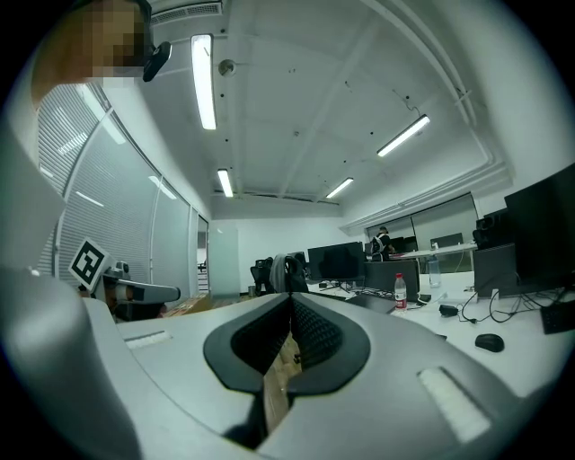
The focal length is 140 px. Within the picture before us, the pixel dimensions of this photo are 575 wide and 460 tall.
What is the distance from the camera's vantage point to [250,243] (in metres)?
4.35

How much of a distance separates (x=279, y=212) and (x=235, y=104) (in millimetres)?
3637

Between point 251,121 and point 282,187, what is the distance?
239.3cm

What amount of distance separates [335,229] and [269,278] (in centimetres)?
480.1

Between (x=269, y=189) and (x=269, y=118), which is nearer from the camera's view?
(x=269, y=118)

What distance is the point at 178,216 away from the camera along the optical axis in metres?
2.06

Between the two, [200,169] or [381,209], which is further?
[381,209]

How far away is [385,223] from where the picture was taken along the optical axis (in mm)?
3953

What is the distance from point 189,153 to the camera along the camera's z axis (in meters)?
2.25

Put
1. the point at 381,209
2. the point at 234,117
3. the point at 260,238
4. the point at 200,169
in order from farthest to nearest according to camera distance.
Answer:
the point at 260,238 > the point at 381,209 > the point at 200,169 > the point at 234,117

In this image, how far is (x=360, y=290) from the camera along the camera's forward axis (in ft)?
3.56

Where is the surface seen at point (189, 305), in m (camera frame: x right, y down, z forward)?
(-1.682, 1.332, 1.765)

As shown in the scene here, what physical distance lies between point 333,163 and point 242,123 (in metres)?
2.54

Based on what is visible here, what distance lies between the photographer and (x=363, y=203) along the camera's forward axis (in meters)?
4.57

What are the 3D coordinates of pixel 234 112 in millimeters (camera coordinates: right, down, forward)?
(-927, -1928, 1802)

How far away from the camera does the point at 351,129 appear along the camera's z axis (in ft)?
7.64

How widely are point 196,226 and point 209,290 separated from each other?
78.16 inches

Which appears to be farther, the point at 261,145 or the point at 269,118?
the point at 261,145

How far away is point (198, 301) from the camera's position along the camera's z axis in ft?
6.72

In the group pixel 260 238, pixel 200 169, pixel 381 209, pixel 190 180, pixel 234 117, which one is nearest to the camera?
pixel 234 117

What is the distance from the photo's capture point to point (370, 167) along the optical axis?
3.49 meters

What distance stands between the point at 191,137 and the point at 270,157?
6.216ft

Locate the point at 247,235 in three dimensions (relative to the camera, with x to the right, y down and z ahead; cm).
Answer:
(-140.8, 31.5, 439.8)
